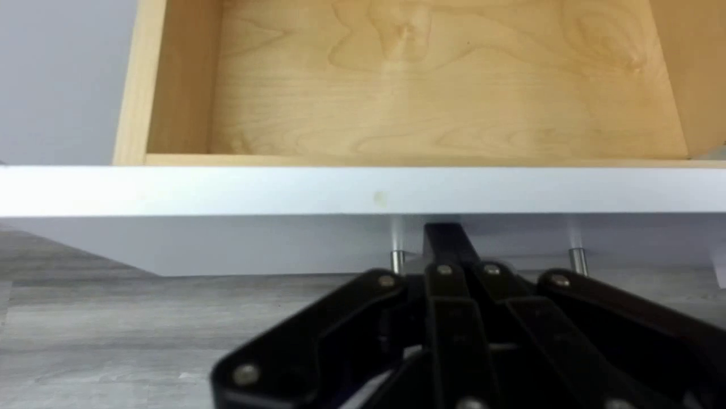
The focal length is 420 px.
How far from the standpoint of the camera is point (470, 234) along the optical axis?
16.7cm

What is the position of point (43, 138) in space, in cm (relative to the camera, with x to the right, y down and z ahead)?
(-20.3, -4.3, 26.3)

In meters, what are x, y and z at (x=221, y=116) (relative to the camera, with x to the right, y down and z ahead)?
(-0.091, -0.057, 0.264)

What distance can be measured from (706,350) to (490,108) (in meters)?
0.21

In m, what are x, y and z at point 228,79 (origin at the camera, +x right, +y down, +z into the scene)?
(-0.089, -0.083, 0.272)

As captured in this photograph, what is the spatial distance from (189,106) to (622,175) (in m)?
0.21

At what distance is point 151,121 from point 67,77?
0.492 ft

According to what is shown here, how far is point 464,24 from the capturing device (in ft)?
0.97

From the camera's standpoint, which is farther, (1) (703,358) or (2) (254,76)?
(2) (254,76)

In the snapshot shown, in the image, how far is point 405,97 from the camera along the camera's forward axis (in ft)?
0.91

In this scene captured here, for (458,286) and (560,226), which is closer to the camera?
(458,286)

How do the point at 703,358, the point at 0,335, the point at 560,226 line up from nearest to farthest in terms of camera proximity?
1. the point at 703,358
2. the point at 560,226
3. the point at 0,335

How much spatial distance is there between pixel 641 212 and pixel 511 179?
1.80 inches

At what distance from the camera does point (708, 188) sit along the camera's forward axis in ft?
0.49

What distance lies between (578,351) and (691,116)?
0.28 metres

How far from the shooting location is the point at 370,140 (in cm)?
26.7

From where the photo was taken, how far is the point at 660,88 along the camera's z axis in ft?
0.97

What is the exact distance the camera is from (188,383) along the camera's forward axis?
22.9cm

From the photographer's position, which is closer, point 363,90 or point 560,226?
point 560,226

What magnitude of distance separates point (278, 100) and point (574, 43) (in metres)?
0.21

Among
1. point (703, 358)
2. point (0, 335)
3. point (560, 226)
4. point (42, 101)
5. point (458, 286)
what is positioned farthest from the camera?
point (42, 101)

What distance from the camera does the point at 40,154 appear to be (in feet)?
0.85

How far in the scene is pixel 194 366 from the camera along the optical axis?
0.23m
